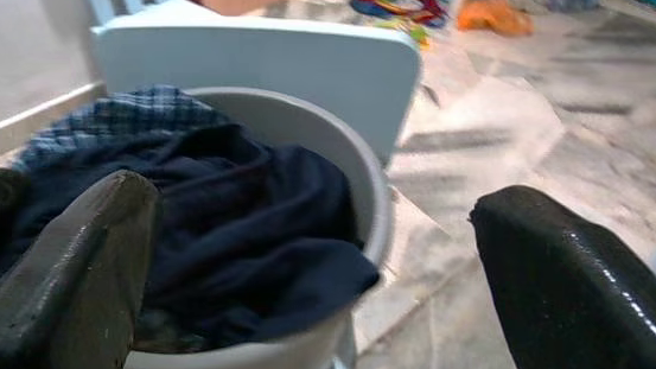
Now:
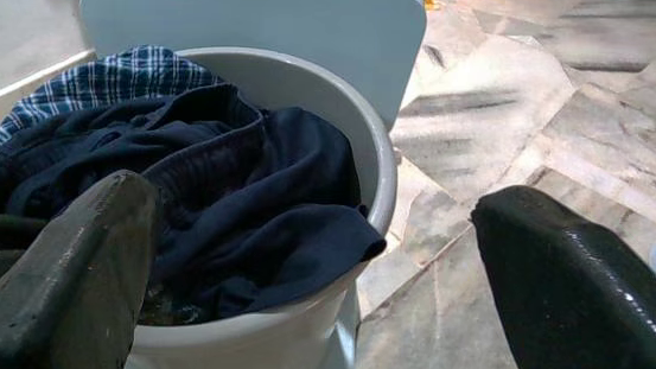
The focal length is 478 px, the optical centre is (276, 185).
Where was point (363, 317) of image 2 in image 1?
[359, 352]
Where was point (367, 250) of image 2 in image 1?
[364, 284]
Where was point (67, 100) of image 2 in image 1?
[81, 134]
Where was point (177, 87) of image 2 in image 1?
[184, 124]
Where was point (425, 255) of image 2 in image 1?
[421, 291]
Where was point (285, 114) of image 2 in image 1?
[287, 152]
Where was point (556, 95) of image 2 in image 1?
[548, 135]
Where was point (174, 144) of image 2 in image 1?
[181, 178]
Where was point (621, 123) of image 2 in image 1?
[610, 164]
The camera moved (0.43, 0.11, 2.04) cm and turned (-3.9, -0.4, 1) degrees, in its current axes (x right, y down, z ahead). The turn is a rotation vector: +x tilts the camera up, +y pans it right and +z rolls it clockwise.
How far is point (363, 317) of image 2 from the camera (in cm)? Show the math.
Same point in image 1: (359, 352)
Lens distortion: small
With the camera's turn undone = (359, 352) rotated by (3.9, 0.4, -1) degrees = (363, 315)
Parallax in y = 315 − 317 = -2 px, too small to triangulate
Depth by eye ≈ 93.7 cm
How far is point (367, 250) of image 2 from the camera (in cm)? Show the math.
Same point in image 1: (364, 284)
Lens distortion: small
With the camera's turn undone = (364, 284) rotated by (3.9, 0.4, -1) degrees = (368, 249)
Parallax in x = 368 − 367 = 1 px, too small to triangulate
Depth by eye ≈ 31.3 cm
